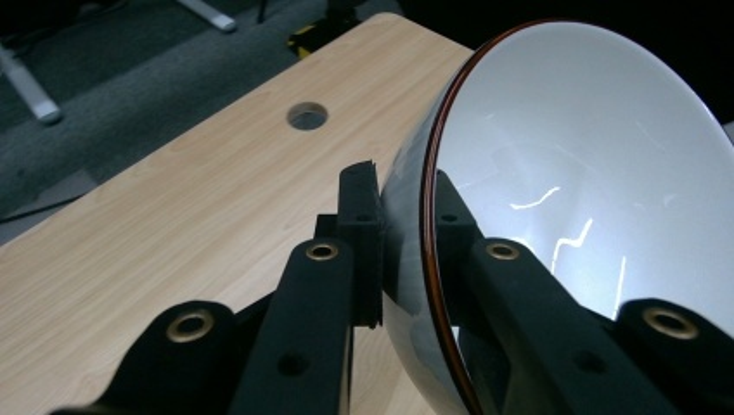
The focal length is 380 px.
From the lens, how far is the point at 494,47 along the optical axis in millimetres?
122

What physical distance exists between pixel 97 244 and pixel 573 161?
39.8 centimetres

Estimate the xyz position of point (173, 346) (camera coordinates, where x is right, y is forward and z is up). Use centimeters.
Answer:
(-2.9, 5.6, -2.1)

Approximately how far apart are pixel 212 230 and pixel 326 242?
316 mm

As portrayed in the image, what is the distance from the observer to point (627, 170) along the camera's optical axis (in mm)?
170

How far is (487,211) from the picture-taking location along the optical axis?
16.7cm

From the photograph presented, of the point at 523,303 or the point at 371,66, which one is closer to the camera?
the point at 523,303

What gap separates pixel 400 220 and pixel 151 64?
1787 millimetres

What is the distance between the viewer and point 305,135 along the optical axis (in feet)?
1.43

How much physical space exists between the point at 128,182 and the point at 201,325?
0.40m

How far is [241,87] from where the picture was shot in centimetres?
145.4

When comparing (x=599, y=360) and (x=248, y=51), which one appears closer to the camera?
(x=599, y=360)

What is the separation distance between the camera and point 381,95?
18.71 inches

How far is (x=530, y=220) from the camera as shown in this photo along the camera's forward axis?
173mm

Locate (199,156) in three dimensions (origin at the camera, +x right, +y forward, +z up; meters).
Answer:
(-0.186, 0.416, 0.057)

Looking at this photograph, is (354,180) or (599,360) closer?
(599,360)

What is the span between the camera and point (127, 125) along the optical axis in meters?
1.34

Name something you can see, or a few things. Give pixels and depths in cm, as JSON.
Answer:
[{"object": "bowl", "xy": [591, 173], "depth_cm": 17.4}]
